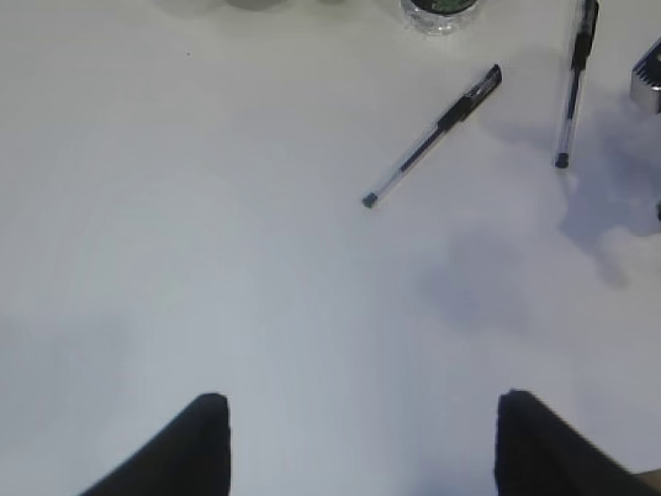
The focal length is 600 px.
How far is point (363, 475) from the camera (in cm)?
38.4
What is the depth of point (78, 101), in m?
0.44
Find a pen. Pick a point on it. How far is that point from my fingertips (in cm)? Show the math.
Where the fingertips would meet: at (363, 435), depth ~ 12.0 cm
Pen: at (476, 95), depth ~ 45.3 cm
Forward = object depth - fingertip depth = 45.3 - 12.0 = 33.3 cm
Right of the fingertips ~ 9.0 cm
Down from the fingertips ~ -16.6 cm
Total distance = sqrt(forward**2 + right**2 + down**2) = sqrt(33.3**2 + 9.0**2 + (-16.6)**2) = 38.3 cm
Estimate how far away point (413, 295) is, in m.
0.42
